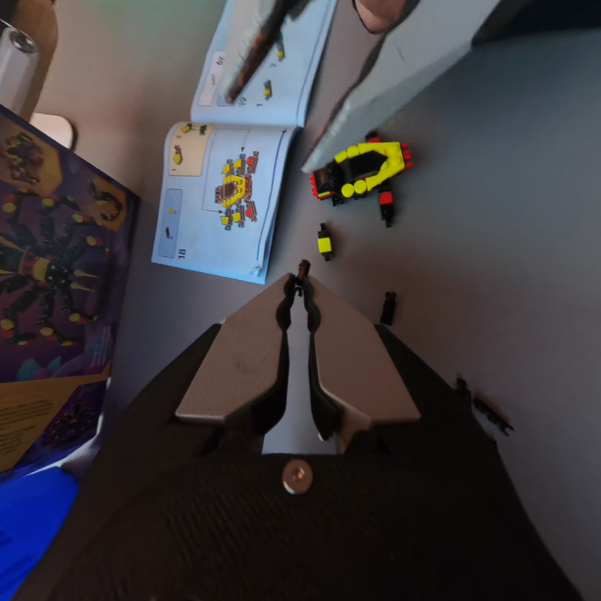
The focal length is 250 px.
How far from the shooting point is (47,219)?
15.5 centimetres

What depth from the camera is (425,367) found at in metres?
0.08

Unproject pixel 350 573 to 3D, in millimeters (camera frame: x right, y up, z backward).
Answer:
(8, -42, -39)

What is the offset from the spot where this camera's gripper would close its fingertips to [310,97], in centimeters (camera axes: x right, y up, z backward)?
(0.9, 14.8, -5.0)

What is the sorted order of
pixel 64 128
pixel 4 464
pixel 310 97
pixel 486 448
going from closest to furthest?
pixel 486 448
pixel 4 464
pixel 310 97
pixel 64 128

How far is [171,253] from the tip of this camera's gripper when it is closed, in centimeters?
11.9

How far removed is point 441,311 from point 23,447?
270mm

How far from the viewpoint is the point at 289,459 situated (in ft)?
0.17

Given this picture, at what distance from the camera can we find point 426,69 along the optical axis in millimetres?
83

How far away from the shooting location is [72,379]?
0.18 meters

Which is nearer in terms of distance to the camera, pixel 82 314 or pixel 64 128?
pixel 82 314

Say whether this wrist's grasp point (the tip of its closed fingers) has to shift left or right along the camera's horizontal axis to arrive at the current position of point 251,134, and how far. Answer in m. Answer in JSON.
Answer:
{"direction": "left", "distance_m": 0.036}

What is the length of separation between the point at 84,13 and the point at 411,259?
43.1 cm

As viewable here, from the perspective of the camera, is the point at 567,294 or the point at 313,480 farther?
the point at 567,294

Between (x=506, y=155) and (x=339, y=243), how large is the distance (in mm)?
121

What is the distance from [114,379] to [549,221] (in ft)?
1.07

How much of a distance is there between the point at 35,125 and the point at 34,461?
1.033ft

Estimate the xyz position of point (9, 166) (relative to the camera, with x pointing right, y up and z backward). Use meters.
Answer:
(-0.158, 0.072, -0.137)

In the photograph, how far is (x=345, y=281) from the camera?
177mm

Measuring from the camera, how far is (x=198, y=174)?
194 millimetres

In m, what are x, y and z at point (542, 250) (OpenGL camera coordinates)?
(0.148, 0.030, -0.155)

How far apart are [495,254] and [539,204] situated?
1.61 inches

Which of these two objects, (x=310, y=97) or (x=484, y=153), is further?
(x=310, y=97)

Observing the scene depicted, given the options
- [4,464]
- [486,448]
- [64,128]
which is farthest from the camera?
[64,128]

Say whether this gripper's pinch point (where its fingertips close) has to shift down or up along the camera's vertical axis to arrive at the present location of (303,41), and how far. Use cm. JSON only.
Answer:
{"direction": "up", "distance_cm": 19.9}

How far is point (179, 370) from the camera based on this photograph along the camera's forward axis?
7.7 centimetres

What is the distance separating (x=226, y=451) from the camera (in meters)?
0.06
